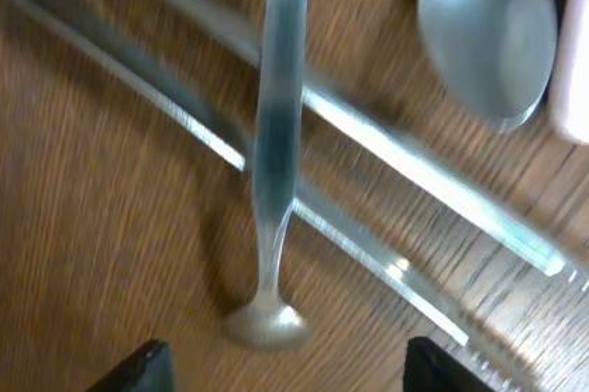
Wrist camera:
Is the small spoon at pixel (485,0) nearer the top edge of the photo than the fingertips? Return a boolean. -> True
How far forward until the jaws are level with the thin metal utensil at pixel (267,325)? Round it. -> 5 centimeters
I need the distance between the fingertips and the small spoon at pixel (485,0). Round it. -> 9 centimeters
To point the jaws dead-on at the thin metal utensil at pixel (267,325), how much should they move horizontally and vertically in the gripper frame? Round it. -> Left 1 centimeter / down 3 centimeters
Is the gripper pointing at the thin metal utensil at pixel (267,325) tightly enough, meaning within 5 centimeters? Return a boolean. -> True
